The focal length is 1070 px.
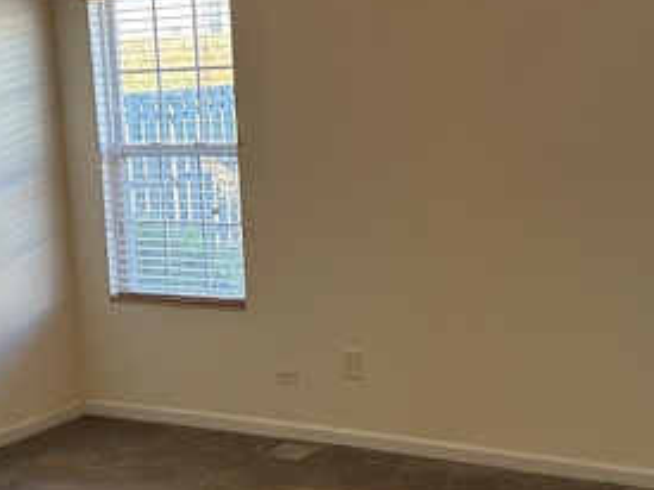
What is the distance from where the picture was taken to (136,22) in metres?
4.96

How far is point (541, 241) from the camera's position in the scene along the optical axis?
13.4ft

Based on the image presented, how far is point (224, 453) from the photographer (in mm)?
4665

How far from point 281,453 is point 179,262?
1044mm

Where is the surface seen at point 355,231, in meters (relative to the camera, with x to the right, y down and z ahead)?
(0.12, -0.05, 4.52)

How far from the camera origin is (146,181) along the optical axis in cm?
508

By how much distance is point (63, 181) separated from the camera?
17.1 ft

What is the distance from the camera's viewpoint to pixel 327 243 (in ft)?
15.1

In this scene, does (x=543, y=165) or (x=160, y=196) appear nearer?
(x=543, y=165)

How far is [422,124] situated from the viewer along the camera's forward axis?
429 centimetres

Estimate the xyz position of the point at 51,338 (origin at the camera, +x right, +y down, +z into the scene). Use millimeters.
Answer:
(-1324, 453, 5203)

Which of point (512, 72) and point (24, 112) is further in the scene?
point (24, 112)

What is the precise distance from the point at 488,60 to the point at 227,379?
75.5 inches

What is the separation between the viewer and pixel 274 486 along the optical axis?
422 centimetres

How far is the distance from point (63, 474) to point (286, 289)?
1217 millimetres

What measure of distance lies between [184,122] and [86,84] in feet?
1.86

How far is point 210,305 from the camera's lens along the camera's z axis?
493cm

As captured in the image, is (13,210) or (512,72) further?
(13,210)

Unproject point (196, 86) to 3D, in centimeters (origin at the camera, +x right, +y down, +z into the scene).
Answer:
(-58, -71, 483)

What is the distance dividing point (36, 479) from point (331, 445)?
1239 mm

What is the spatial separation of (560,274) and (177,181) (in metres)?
1.87
